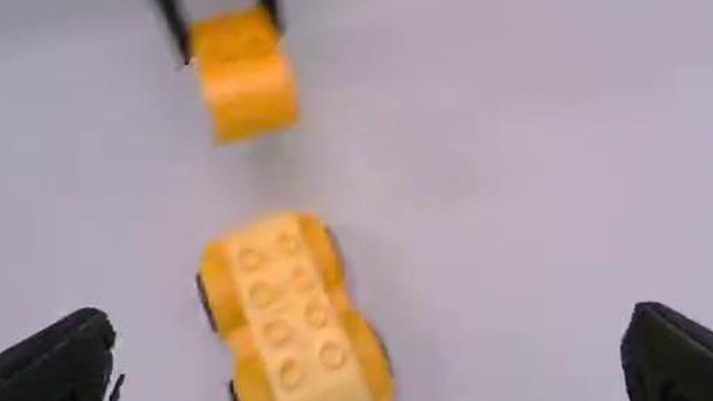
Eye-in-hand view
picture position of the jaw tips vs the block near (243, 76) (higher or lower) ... lower
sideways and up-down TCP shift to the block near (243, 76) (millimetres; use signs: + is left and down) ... 46, -8
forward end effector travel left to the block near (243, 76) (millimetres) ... 114
